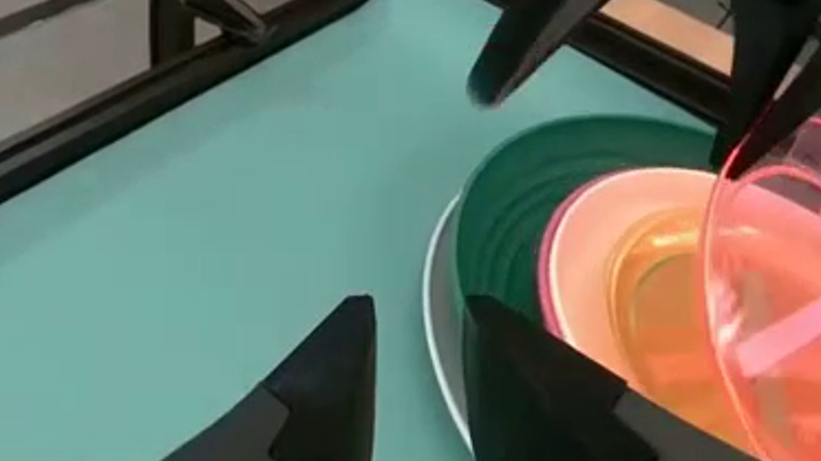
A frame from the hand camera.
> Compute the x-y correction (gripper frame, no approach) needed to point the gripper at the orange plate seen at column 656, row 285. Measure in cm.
12.5 cm right, 8.7 cm down
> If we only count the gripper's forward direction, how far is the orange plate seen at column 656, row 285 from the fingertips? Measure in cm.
about 18.6 cm
